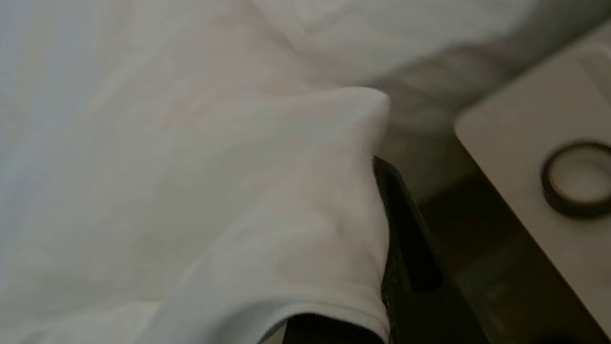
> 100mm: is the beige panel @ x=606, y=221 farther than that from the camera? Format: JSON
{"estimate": true}
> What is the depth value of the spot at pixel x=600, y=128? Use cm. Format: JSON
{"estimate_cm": 29.4}
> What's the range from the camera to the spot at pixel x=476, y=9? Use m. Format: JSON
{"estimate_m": 0.364}
